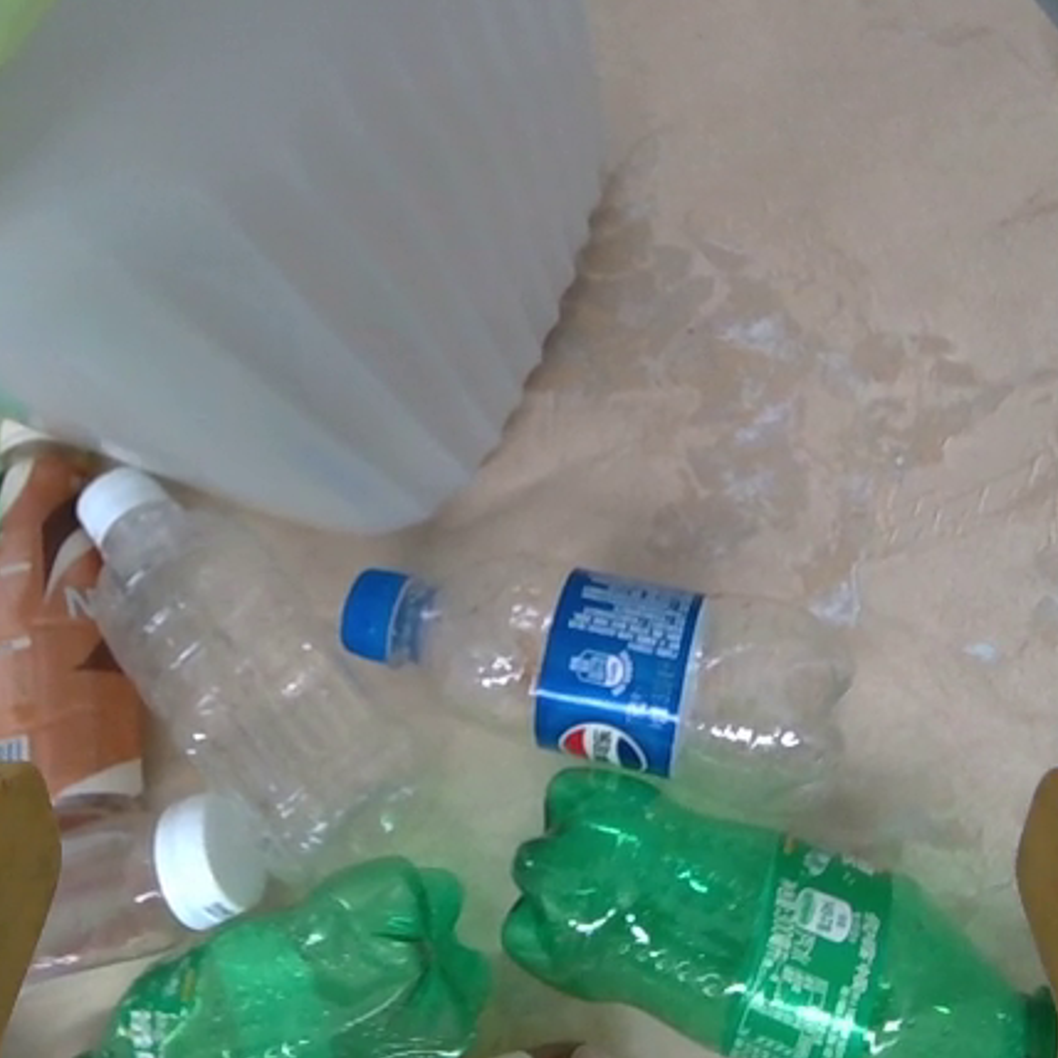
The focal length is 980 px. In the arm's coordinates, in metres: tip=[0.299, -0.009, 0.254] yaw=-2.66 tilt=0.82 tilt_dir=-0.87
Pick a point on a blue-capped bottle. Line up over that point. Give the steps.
Blue-capped bottle: pixel (703, 690)
Going straight down, the gripper lands at: (701, 799)
Error right in the picture ≈ 0.003 m
Error up in the picture ≈ 0.029 m
Picture right, in the arm's axes = (cos(yaw), sin(yaw)) = (cos(-2.66), sin(-2.66)) = (-0.886, -0.463)
Picture up, in the arm's axes = (-sin(yaw), cos(yaw)) = (0.463, -0.886)
Move = error right × picture right + error up × picture up = 0.003 × (-0.886, -0.463) + 0.029 × (0.463, -0.886) = (0.011, -0.027) m
Goal = tip + move = (0.299, -0.009) + (0.011, -0.027) = (0.310, -0.036) m
Length of the move = √(0.011² + (-0.027)²) = 0.029 m
Already lined up (within 0.02 m)? 0.029 ≥ 0.02, so no
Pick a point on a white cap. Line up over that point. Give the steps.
White cap: pixel (208, 863)
Going straight down, the gripper lands at: (701, 799)
Error right in the picture ≈ -0.149 m
Error up in the picture ≈ -0.020 m
Picture right, in the arm's axes = (cos(yaw), sin(yaw)) = (cos(-2.66), sin(-2.66)) = (-0.886, -0.463)
Picture up, in the arm's axes = (-sin(yaw), cos(yaw)) = (0.463, -0.886)
Move = error right × picture right + error up × picture up = -0.149 × (-0.886, -0.463) + (-0.020) × (0.463, -0.886) = (0.123, 0.087) m
Goal = tip + move = (0.299, -0.009) + (0.123, 0.087) = (0.422, 0.078) m
Length of the move = √(0.123² + 0.087²) = 0.151 m
Already lined up (within 0.02 m)? 0.151 ≥ 0.02, so no
